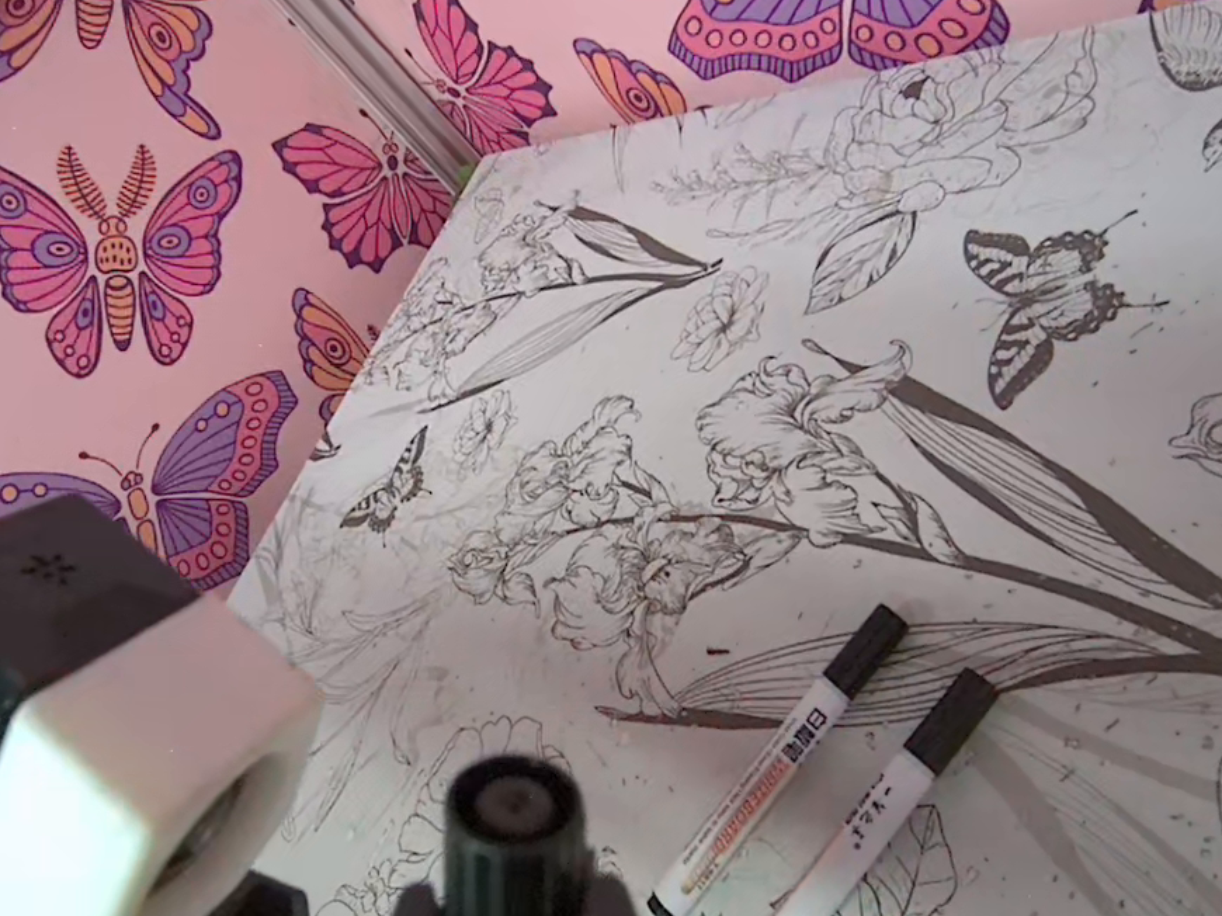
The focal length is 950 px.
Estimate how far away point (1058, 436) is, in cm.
35.7
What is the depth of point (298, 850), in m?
0.520
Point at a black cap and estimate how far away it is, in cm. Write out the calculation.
Location: (944, 727)
Edge pixels: (920, 760), (984, 679)
Span in the image = sqrt((984 - 920)^2 + (760 - 679)^2) = 103 px
Physical span ≈ 3.4 cm
Depth = focal length * physical span / span in the image = 950 * 3.4 / 103 = 31.4 cm
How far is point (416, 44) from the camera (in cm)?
79.8
